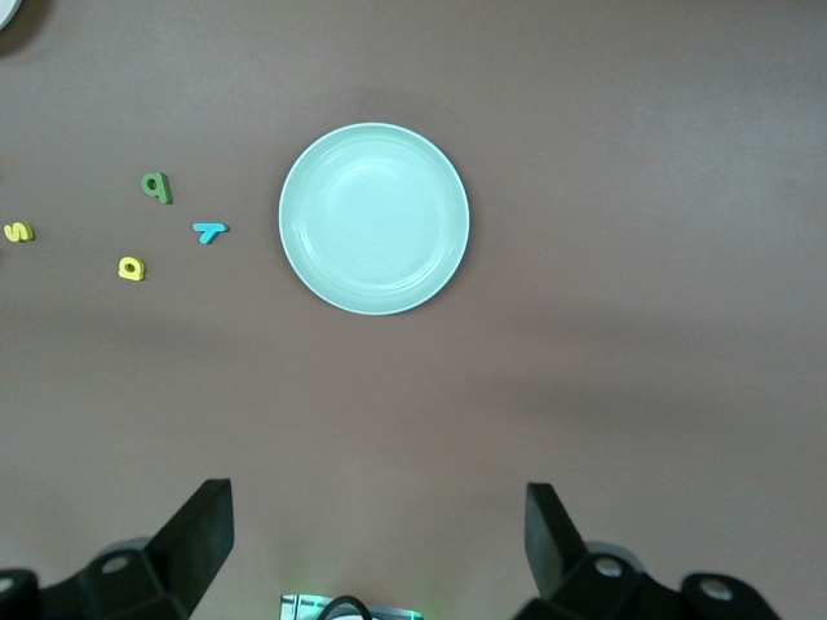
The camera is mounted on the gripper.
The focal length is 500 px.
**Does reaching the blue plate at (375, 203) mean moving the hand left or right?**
left

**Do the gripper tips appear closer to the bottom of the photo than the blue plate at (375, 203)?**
yes

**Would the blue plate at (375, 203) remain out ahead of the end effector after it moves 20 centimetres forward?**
yes

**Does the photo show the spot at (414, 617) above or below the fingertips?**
below

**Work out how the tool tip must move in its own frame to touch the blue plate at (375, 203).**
3.0 centimetres left, then 13.2 centimetres up, then 39.0 centimetres forward

